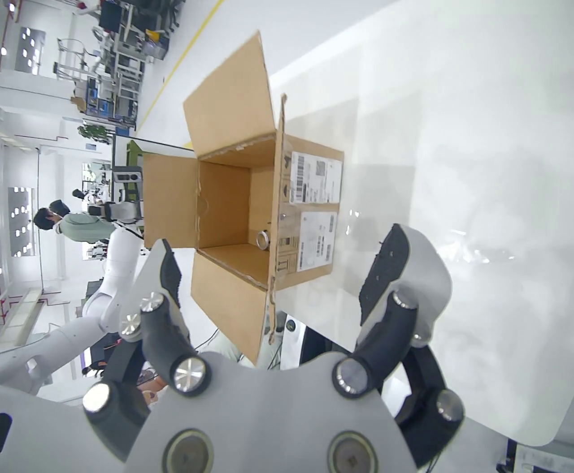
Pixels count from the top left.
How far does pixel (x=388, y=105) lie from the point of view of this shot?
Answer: The camera is 32.9 centimeters from pixel (x=388, y=105).
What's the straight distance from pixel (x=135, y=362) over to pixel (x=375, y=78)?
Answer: Roughly 45.2 centimeters in a straight line.
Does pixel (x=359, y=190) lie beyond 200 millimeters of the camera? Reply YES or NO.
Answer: YES.
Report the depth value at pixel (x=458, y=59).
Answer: Its depth is about 25.3 centimeters.
